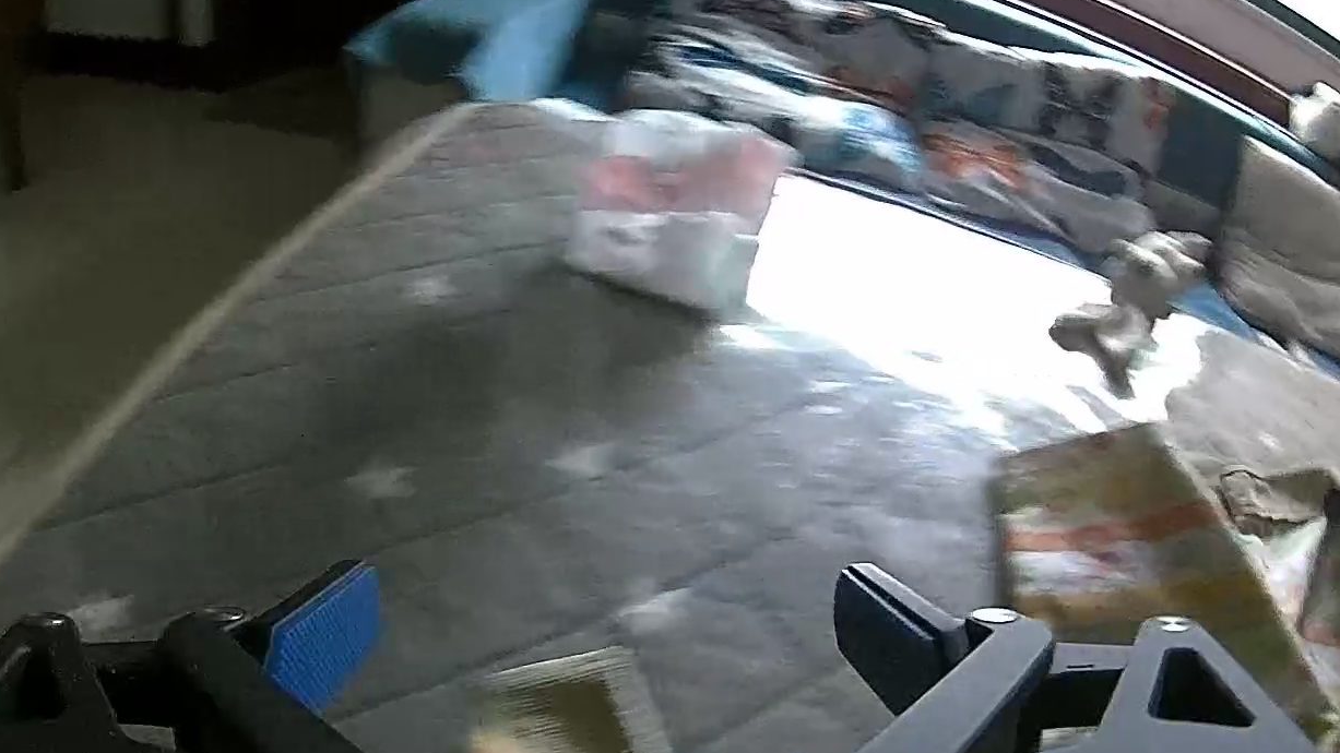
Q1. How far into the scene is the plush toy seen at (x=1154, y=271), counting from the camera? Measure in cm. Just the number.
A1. 45.9

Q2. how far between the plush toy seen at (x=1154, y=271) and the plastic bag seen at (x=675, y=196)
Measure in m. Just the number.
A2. 0.350

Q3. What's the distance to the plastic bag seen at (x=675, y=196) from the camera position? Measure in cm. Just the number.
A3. 37.9

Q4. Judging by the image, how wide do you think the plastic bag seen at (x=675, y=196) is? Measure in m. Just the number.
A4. 0.094

